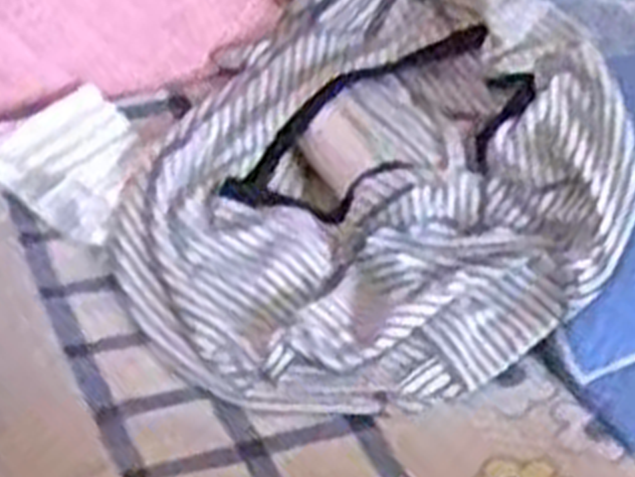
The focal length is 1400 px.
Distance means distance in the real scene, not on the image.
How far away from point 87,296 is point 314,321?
0.492 feet

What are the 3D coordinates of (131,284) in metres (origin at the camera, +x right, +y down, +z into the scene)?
(-0.119, 0.030, 0.905)

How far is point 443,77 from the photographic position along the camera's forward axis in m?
0.973

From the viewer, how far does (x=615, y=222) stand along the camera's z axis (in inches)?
33.77

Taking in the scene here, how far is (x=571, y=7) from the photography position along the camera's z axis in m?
0.986

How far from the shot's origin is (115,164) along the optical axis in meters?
0.992

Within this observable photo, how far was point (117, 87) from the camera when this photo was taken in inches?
42.11

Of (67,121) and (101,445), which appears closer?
(101,445)

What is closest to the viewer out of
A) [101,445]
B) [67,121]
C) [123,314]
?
[101,445]

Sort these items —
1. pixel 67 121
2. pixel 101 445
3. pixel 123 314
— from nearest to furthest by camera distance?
pixel 101 445
pixel 123 314
pixel 67 121

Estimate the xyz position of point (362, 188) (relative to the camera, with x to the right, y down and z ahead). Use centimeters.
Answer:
(2.9, -3.2, 91.2)

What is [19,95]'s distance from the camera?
1041 millimetres

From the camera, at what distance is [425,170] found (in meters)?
0.917

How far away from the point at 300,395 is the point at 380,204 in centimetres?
14.8

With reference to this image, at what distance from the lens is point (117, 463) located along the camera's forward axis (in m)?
0.796

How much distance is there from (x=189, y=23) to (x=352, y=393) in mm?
380

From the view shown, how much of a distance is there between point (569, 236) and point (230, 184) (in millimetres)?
240

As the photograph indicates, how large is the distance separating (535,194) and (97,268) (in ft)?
0.943

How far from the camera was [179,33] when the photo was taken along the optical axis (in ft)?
3.542

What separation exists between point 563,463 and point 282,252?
0.773 ft

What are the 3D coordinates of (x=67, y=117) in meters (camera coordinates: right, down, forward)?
(-0.177, -0.085, 1.014)

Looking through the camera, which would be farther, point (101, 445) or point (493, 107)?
point (493, 107)

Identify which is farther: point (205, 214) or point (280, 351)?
point (205, 214)
